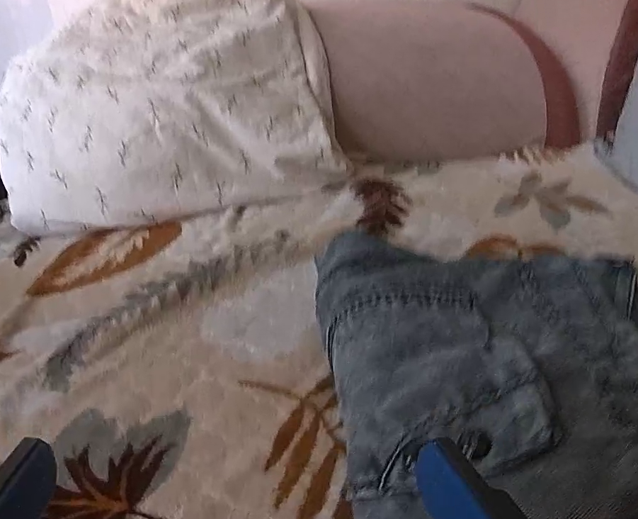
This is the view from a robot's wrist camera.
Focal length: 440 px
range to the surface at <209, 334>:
28.5 cm
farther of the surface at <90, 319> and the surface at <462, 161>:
the surface at <462, 161>
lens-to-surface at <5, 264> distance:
37.4 cm
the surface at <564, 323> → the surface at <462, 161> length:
38.5 cm
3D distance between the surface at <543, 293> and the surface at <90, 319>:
31.6 cm
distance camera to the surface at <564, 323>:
21.2 cm
